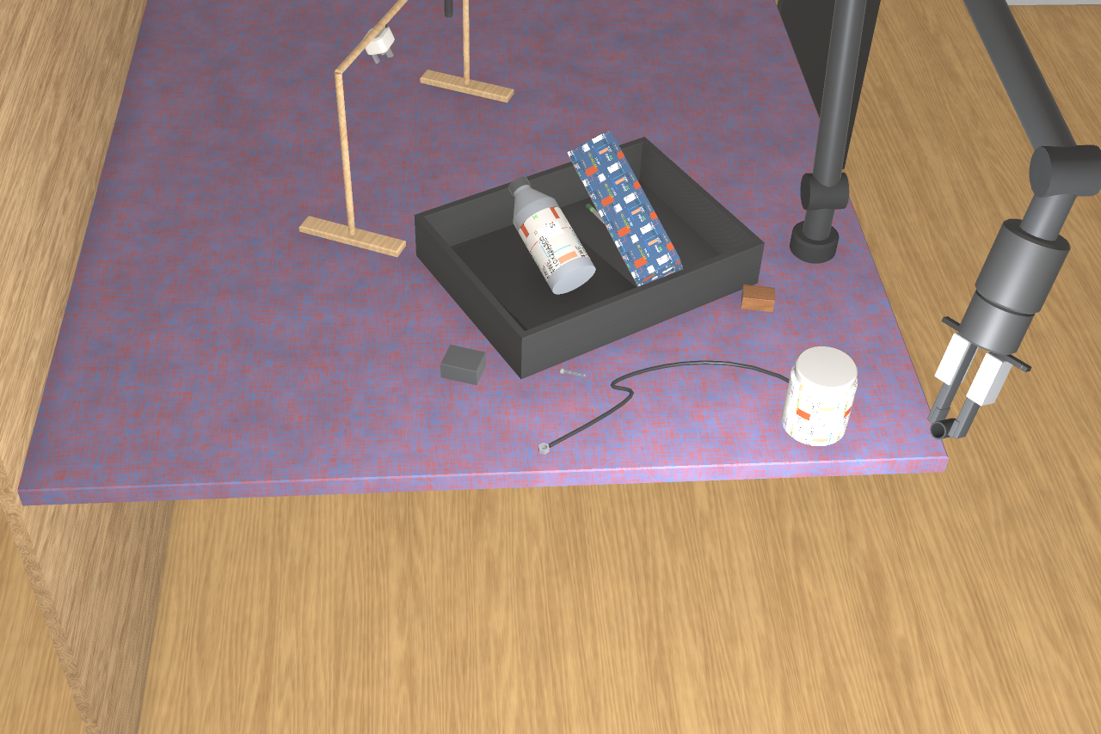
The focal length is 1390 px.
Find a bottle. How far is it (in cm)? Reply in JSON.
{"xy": [550, 238], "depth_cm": 189.9}
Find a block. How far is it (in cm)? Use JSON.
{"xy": [758, 298], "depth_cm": 195.7}
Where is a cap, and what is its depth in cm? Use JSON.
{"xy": [941, 428], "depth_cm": 157.8}
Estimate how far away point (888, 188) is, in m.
3.451
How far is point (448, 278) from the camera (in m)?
1.956
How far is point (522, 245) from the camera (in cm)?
201.5
